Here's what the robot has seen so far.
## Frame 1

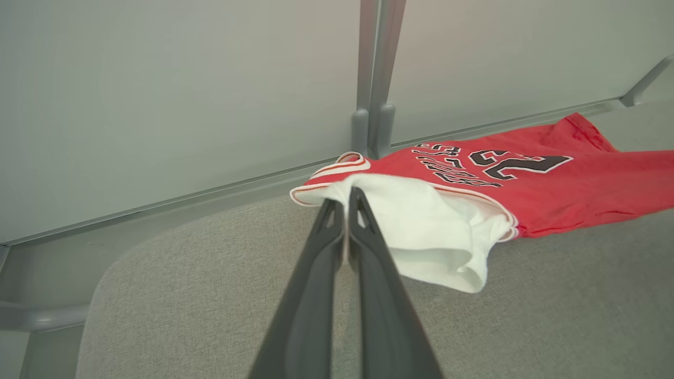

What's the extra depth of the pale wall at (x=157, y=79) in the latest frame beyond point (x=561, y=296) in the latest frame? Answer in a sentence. The depth gap between point (x=561, y=296) in the latest frame and the farther pale wall at (x=157, y=79) in the latest frame is 14.5 centimetres.
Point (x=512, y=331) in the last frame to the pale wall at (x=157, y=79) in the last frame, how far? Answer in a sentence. The actual distance between point (x=512, y=331) in the last frame and the pale wall at (x=157, y=79) in the last frame is close to 58.4 centimetres.
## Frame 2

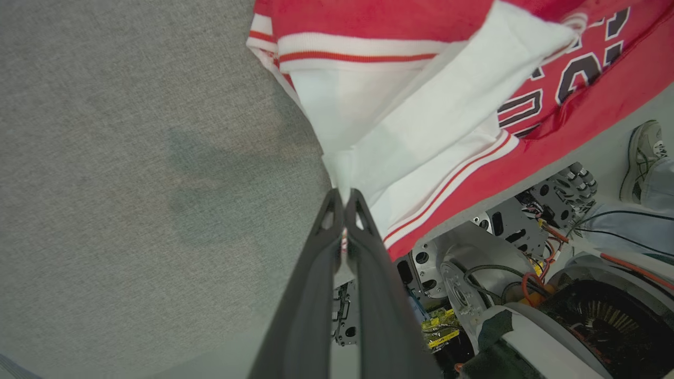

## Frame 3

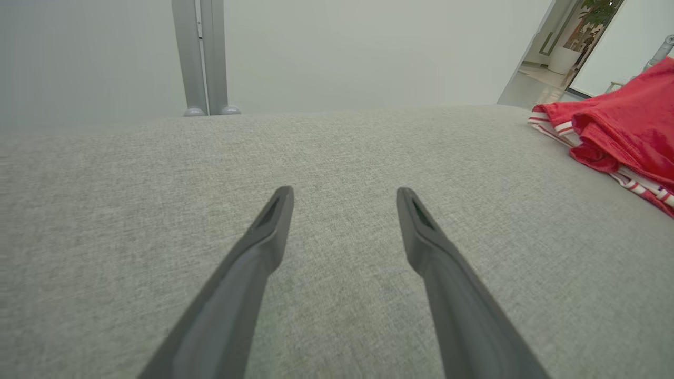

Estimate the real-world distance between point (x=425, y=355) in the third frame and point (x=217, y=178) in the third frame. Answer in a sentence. The estimated distance from point (x=217, y=178) in the third frame to point (x=425, y=355) in the third frame is 14.1 centimetres.
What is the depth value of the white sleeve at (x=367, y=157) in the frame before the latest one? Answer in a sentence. The photo places the white sleeve at (x=367, y=157) in the frame before the latest one at a depth of 13.5 centimetres.
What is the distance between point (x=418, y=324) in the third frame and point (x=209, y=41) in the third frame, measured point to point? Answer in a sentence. The segment joining point (x=418, y=324) in the third frame and point (x=209, y=41) in the third frame has a length of 52.3 centimetres.
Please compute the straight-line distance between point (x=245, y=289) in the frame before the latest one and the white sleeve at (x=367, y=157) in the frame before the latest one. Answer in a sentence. The distance of point (x=245, y=289) in the frame before the latest one from the white sleeve at (x=367, y=157) in the frame before the latest one is about 15.5 centimetres.
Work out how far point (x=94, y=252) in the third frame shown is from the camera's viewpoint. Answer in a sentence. The photo places point (x=94, y=252) in the third frame shown at a depth of 10.5 centimetres.
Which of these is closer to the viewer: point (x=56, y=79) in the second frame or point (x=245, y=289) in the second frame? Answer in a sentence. Comparing point (x=56, y=79) in the second frame and point (x=245, y=289) in the second frame, the smaller distance from the camera belongs to point (x=56, y=79) in the second frame.
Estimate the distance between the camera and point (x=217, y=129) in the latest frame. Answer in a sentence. In camera coordinates, point (x=217, y=129) in the latest frame has a depth of 21.3 centimetres.
